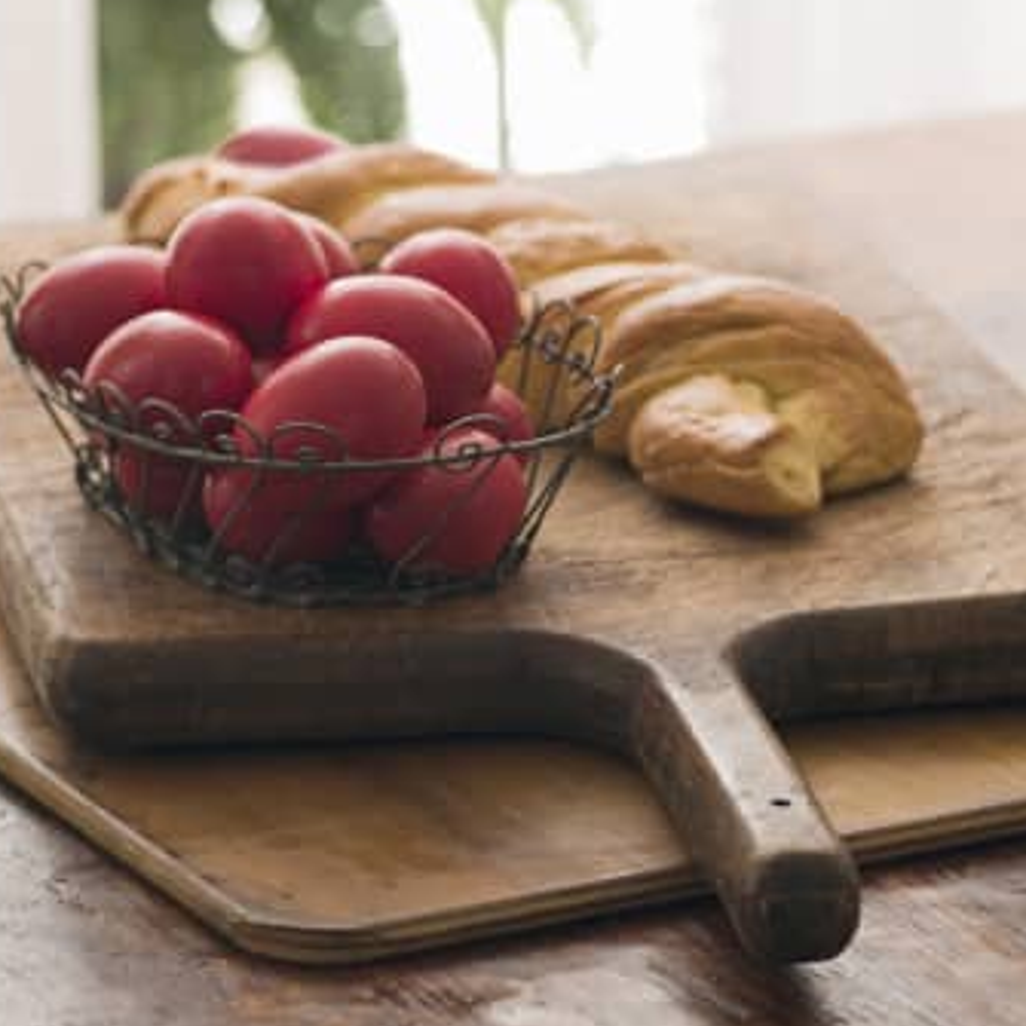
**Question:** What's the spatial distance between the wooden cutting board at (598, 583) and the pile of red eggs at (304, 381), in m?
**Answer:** about 0.1 m

